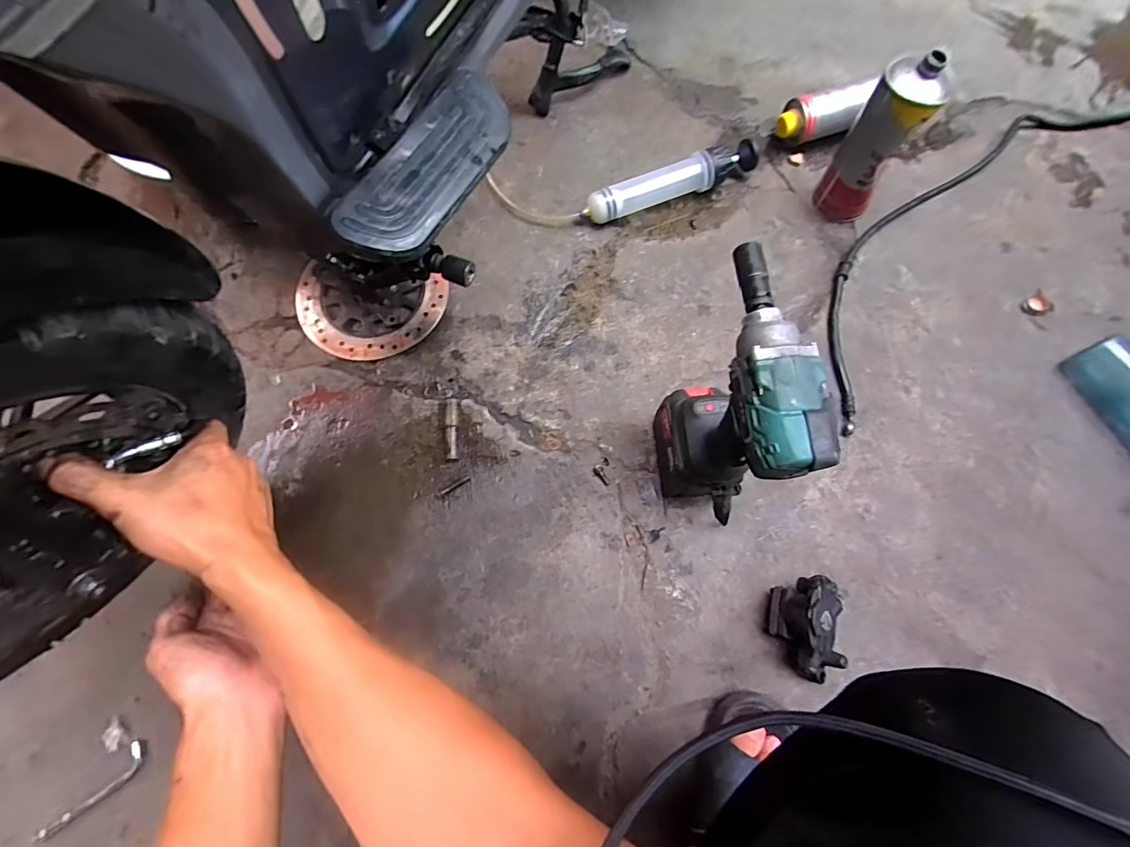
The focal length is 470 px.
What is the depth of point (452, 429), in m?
0.61
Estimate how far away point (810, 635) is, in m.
0.49
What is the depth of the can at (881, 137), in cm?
63.6
